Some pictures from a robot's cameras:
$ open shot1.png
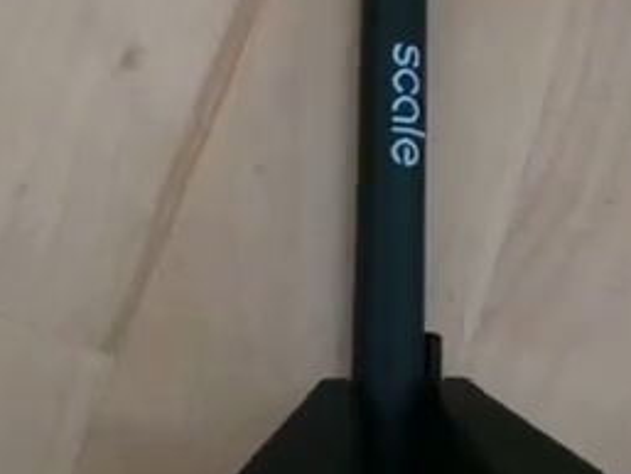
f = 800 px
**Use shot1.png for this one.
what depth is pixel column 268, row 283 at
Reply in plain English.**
It's 0.104 meters away.

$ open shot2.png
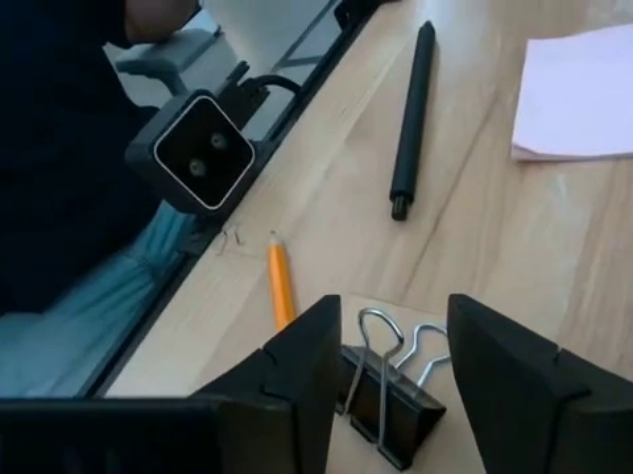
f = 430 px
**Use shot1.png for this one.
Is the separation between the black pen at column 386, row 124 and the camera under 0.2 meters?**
Yes.

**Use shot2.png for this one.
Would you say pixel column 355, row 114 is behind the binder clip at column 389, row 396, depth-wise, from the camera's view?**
Yes.

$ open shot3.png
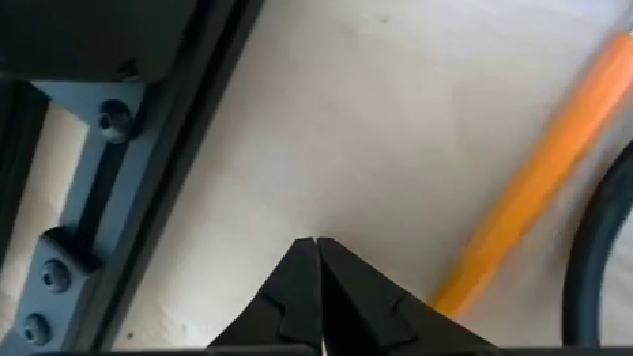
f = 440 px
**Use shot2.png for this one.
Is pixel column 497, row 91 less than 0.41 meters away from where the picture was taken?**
Yes.

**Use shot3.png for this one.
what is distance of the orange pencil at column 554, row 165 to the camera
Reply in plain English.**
Close to 0.089 meters.

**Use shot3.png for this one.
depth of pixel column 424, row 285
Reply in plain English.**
I'd say 0.103 meters.

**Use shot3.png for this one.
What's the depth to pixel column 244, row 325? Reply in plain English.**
About 0.063 meters.

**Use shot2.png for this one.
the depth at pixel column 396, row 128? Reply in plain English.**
That's 0.206 meters.

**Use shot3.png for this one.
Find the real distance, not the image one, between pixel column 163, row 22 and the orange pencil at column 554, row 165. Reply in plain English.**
Estimated: 0.078 meters.

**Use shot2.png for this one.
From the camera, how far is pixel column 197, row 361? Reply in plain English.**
It's 0.177 meters away.

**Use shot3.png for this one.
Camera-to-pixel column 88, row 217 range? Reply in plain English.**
Approximately 0.111 meters.

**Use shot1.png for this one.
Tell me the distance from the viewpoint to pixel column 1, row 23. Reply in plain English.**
0.107 meters, roughly.

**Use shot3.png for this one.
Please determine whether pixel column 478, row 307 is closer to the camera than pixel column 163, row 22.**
No.

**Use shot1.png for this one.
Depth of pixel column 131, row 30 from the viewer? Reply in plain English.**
Roughly 0.109 meters from the viewpoint.

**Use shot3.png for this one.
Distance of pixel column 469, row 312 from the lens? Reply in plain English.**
Around 0.101 meters.

